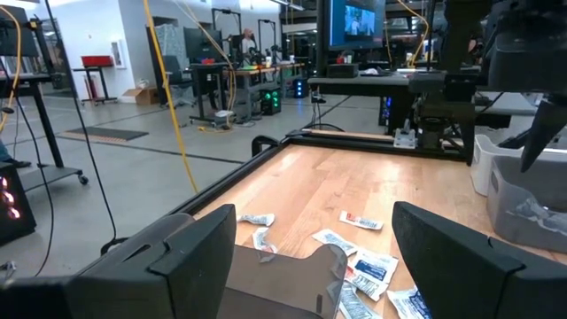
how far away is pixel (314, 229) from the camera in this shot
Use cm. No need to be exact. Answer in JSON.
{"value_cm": 42}
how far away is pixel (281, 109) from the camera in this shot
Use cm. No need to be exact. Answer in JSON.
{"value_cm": 521}
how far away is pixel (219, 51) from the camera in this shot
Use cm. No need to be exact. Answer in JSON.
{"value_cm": 449}
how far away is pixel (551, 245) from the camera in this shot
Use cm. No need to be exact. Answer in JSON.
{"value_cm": 36}
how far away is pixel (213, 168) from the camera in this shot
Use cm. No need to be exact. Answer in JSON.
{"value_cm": 290}
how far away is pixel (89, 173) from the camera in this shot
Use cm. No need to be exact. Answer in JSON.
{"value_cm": 286}
